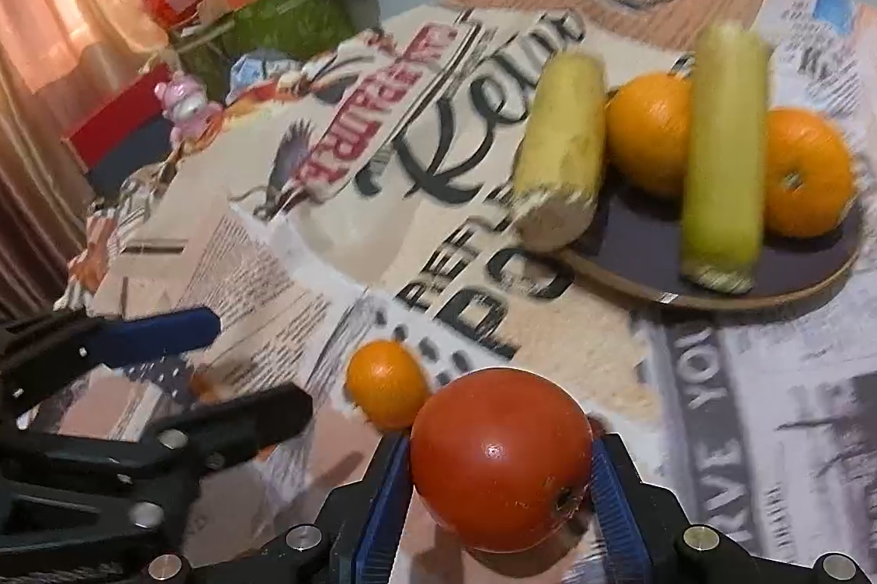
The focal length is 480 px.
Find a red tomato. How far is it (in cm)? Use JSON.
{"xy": [500, 441], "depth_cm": 10.6}
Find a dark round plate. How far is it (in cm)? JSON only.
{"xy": [629, 245], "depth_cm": 21.5}
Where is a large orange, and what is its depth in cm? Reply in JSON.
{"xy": [811, 182], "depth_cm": 17.1}
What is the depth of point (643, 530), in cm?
8.1
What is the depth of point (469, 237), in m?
0.236
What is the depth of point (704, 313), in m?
0.189
